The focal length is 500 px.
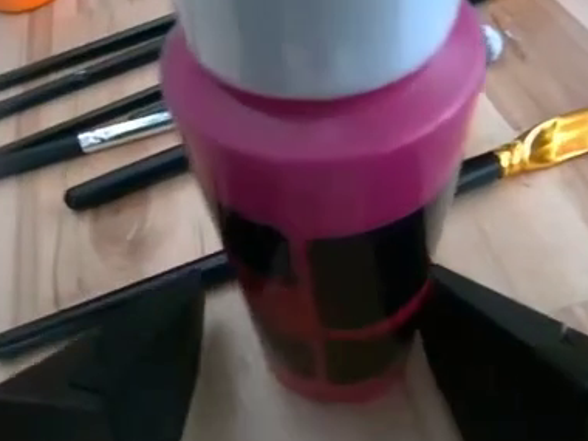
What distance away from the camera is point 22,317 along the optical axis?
11.1 cm

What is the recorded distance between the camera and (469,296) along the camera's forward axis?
0.293ft

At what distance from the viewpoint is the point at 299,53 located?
0.135 ft

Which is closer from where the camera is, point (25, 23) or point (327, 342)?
point (327, 342)

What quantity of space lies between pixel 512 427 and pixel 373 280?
0.03 meters

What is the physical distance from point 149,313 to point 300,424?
0.124 ft

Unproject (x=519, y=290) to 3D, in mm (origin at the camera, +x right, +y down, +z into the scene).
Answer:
(47, 15, 108)

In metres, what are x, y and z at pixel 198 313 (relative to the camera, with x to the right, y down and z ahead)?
(-0.018, 0.018, 0.096)

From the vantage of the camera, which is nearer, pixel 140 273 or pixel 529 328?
pixel 529 328

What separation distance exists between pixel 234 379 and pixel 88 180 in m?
0.06

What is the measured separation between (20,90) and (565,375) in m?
0.16

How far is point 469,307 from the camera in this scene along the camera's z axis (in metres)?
0.09

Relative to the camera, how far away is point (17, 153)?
13.4 centimetres

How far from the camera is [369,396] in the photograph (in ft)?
0.32

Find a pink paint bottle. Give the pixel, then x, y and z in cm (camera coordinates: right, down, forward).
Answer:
(321, 174), at (0.2, -0.4, 4.7)

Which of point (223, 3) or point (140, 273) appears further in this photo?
point (140, 273)

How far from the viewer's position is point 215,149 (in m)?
0.05

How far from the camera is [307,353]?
0.08m
